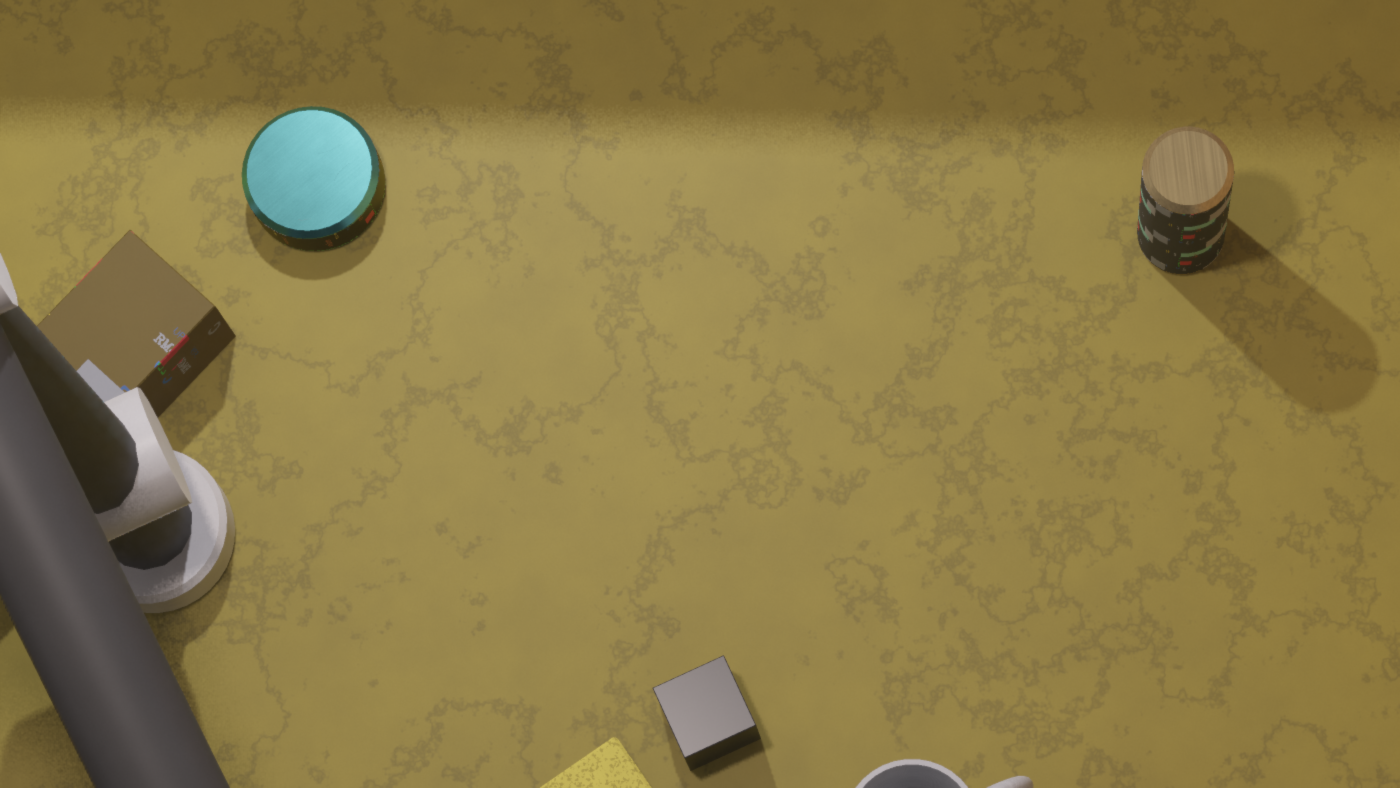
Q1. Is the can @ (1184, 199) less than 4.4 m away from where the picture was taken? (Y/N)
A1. Y.

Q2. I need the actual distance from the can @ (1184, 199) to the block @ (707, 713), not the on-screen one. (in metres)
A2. 0.41

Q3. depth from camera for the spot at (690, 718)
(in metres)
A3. 2.50

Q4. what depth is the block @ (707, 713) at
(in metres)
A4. 2.50

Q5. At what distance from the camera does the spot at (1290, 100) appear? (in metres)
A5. 2.62

